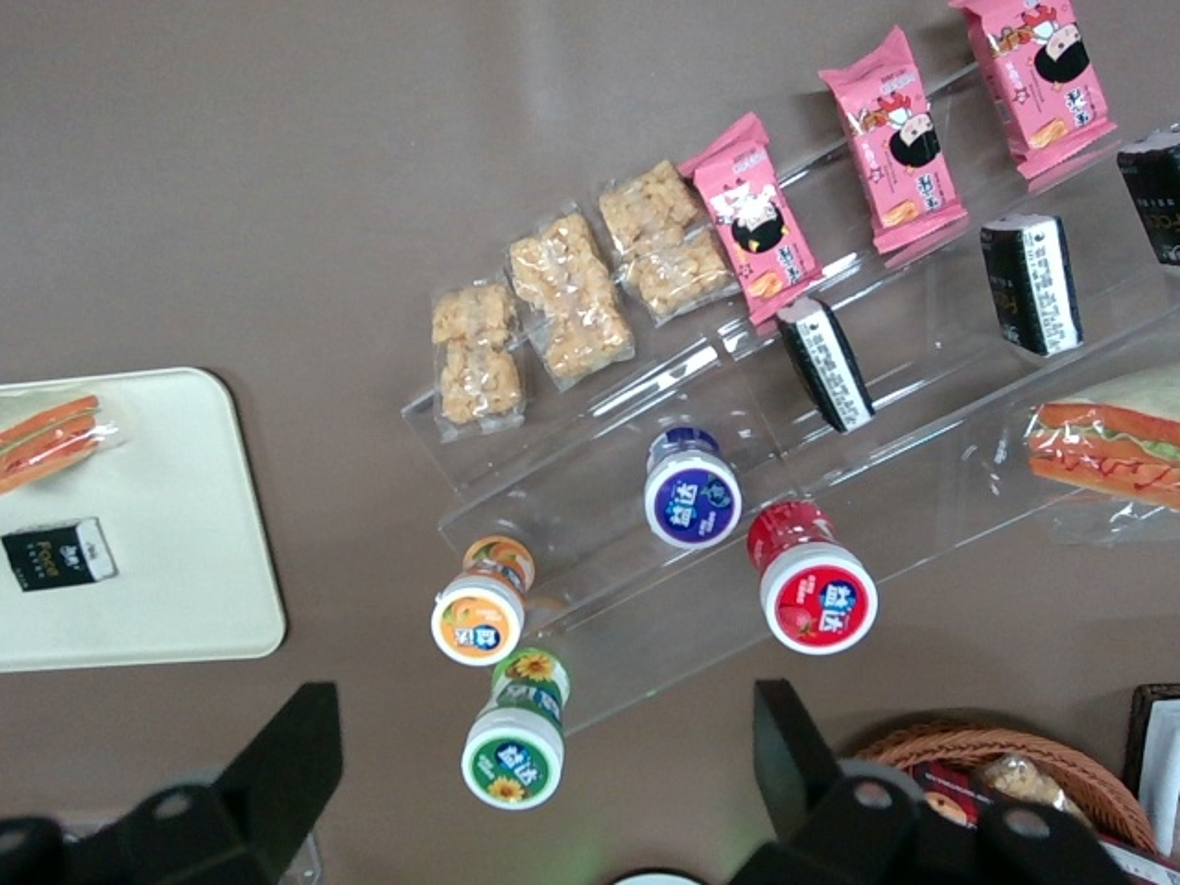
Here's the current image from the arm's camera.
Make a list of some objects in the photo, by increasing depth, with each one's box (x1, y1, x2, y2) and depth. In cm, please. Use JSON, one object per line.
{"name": "wrapped sandwich", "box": [1027, 365, 1180, 511], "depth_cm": 35.1}
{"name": "pink snack packet", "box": [950, 0, 1115, 179], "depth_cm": 42.6}
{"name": "pink snack packet", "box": [819, 26, 966, 253], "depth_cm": 43.6}
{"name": "pink snack packet", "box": [678, 112, 822, 326], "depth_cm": 46.7}
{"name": "wrapped sandwich", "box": [0, 391, 114, 494], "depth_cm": 55.4}
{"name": "brown wicker basket", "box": [857, 723, 1156, 854], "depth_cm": 57.1}
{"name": "clear acrylic display stand", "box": [404, 66, 1180, 732], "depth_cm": 61.3}
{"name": "white tray", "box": [0, 367, 286, 671], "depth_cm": 61.5}

